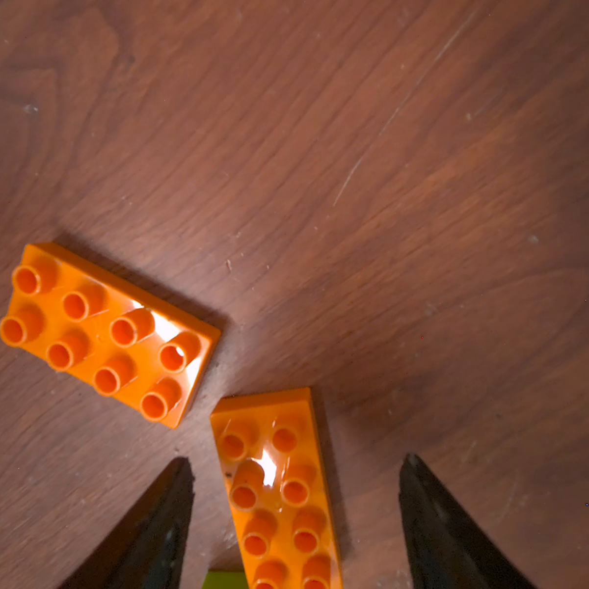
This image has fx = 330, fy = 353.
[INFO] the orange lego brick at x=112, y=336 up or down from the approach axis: up
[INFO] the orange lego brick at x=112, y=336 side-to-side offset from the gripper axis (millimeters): left: 57
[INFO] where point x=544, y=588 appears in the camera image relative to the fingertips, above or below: below
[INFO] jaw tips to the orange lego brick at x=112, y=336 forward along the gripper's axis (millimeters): 21
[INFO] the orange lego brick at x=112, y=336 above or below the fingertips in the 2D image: above
